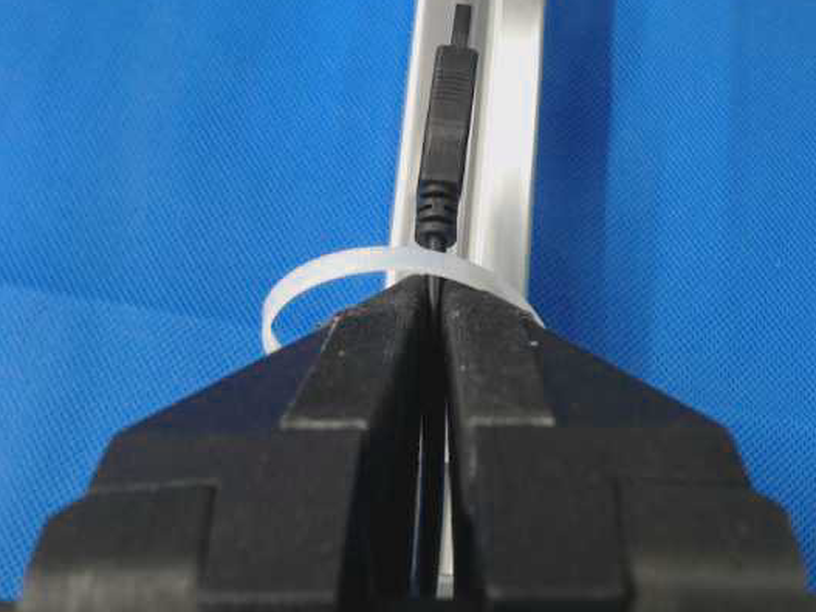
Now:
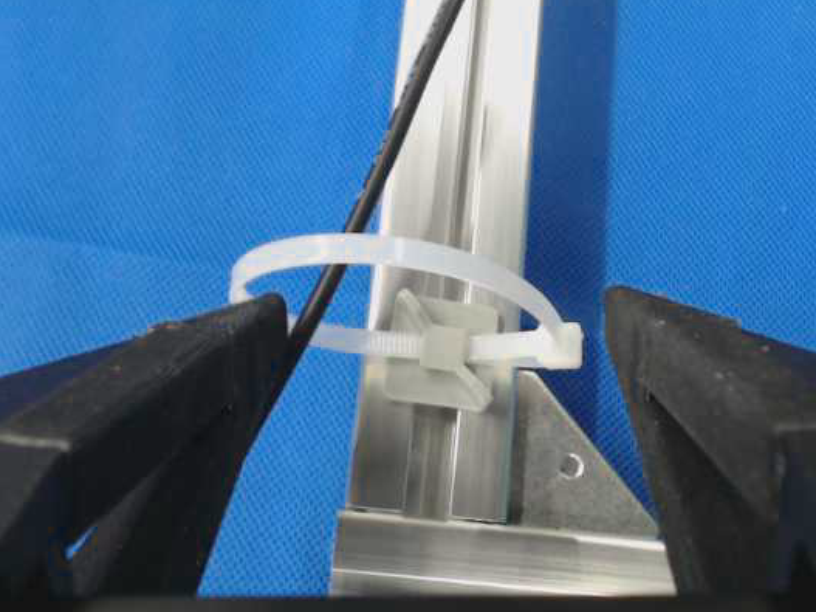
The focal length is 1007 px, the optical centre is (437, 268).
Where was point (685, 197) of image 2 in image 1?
[680, 254]
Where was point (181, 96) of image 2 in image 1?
[194, 157]
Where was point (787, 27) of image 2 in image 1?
[775, 91]
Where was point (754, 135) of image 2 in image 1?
[746, 194]
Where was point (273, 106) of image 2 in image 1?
[282, 166]
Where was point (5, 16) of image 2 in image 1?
[24, 79]
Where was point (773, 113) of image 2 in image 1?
[764, 174]
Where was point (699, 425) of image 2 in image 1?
on the gripper
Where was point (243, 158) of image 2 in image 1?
[253, 216]
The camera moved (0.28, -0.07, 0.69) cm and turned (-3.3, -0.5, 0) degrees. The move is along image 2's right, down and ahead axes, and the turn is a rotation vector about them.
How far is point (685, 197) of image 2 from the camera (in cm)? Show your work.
In image 1: (680, 254)
Lens distortion: small
With the camera's turn undone = (680, 254) rotated by (3.3, 0.5, 0) degrees = (690, 196)
Parallax in x = 690 - 685 = 5 px, too small to triangulate
Depth ≈ 23.8 cm
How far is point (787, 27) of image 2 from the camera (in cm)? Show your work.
In image 1: (775, 91)
Lens distortion: small
With the camera's turn undone = (775, 91) rotated by (3.3, 0.5, 0) degrees = (789, 30)
Parallax in y = 30 - 27 = 3 px, too small to triangulate
Depth ≈ 25.6 cm
